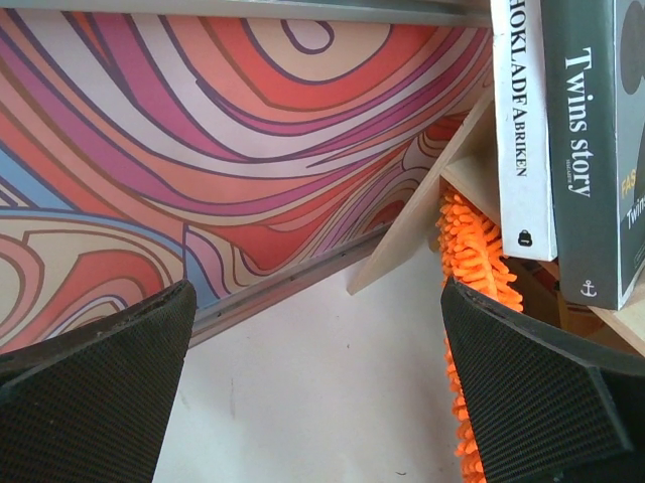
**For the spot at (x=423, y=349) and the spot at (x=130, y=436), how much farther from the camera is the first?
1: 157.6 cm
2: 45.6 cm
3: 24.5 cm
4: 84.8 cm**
2

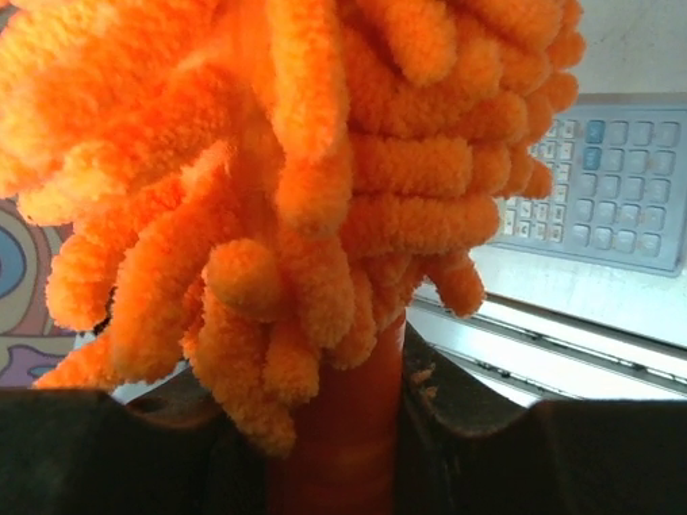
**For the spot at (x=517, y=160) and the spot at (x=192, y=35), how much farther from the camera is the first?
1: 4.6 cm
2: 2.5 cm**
2

